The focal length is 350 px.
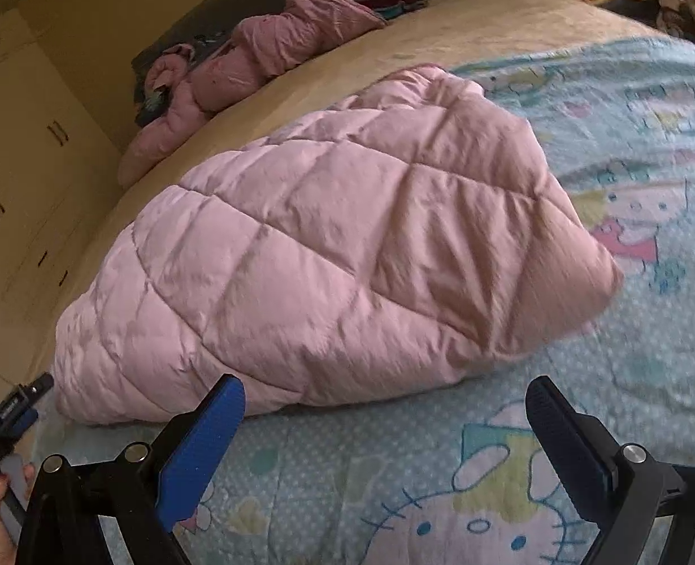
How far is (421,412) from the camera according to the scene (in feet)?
0.548

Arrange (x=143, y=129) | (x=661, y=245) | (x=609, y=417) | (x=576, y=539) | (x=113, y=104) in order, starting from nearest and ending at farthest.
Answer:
(x=576, y=539) → (x=609, y=417) → (x=661, y=245) → (x=143, y=129) → (x=113, y=104)

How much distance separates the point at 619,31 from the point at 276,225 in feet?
1.970

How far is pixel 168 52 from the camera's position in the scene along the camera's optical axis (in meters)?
1.205

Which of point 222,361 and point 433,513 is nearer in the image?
point 433,513

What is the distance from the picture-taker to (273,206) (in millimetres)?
191

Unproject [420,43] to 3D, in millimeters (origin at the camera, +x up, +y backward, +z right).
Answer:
(518, -608, 143)

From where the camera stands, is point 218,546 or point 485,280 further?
point 218,546

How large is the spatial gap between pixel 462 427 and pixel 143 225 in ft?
0.955

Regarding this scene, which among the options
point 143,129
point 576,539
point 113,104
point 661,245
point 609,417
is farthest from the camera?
point 113,104

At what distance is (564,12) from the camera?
44.3 centimetres

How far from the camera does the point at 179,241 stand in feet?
0.712

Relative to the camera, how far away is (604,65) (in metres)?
0.250

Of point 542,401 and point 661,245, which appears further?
point 661,245

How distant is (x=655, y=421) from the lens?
9.0 centimetres

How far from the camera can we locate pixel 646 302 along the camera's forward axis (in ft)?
0.394

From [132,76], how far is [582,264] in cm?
266.3

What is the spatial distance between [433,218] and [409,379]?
0.076 metres

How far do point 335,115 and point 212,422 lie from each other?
230mm

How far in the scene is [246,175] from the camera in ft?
0.728

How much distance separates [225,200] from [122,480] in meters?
0.191

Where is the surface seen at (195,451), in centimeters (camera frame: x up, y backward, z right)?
(-4.4, -7.8, -4.1)

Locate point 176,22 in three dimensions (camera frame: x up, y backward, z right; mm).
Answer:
(1554, -1469, -1101)
